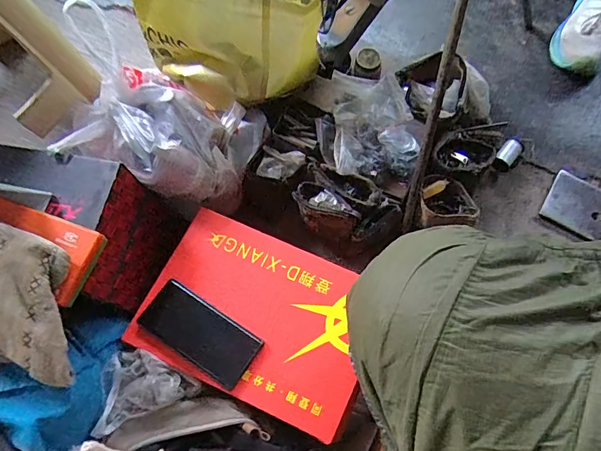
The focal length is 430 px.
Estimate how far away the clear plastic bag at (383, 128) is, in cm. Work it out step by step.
Opposite edges: (392, 74), (392, 194)
Real size across the line of sight ≈ 19.8 cm
Size in pixels = 194 − 74 = 120 px
Depth = focal length × real size / size in pixels = 430 × 19.8 / 120 = 71.0 cm
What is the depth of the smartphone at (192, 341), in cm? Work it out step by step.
Opposite edges: (153, 298), (248, 368)
Real size across the line of sight ≈ 15.9 cm
Size in pixels = √((248 − 153)² + (368 − 298)²) = 118 px
Depth = focal length × real size / size in pixels = 430 × 15.9 / 118 = 57.9 cm
